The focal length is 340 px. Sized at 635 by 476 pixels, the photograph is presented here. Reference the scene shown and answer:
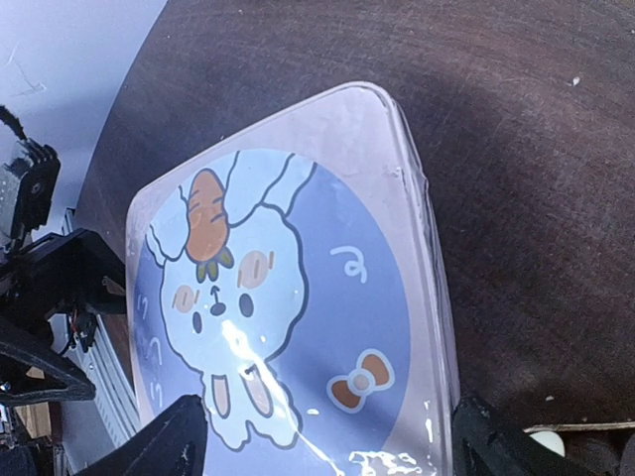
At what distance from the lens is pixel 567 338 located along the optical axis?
0.115m

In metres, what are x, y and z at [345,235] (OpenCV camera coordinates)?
(0.008, 0.000, 0.122)

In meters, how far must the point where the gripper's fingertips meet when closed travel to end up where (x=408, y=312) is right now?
0.042

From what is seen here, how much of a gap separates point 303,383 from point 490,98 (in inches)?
6.26

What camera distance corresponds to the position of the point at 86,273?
0.698 ft

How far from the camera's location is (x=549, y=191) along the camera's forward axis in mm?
128

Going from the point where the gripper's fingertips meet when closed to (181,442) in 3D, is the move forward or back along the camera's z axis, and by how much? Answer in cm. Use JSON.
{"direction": "back", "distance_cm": 1.8}

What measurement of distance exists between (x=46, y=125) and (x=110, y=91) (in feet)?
0.433

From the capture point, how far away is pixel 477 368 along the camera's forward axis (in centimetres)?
13.6

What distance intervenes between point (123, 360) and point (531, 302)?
39.6 centimetres

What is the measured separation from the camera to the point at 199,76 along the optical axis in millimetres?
302

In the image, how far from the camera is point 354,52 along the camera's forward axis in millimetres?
198

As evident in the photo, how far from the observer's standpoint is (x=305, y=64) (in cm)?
22.2

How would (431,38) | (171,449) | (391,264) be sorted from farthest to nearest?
1. (431,38)
2. (391,264)
3. (171,449)

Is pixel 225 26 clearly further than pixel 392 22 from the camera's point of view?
Yes

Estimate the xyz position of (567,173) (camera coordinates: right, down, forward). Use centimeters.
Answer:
(11.1, -2.8, 12.4)

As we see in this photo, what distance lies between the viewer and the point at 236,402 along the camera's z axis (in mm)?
133

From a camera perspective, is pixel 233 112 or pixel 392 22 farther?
pixel 233 112

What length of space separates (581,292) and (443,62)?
0.454ft

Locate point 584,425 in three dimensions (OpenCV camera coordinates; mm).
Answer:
(102, 74, 88)

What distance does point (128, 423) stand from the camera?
31.1 cm

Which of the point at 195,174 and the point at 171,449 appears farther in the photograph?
the point at 195,174

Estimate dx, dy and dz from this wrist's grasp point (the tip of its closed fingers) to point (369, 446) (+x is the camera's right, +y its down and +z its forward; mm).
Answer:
(15, 19, 9)

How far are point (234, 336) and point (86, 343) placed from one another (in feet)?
1.316

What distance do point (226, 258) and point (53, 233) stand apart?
0.169m

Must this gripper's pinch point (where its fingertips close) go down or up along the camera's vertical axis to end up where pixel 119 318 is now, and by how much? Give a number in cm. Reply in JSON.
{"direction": "down", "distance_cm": 4.3}

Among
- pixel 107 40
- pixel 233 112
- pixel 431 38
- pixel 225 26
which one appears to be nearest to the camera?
pixel 431 38
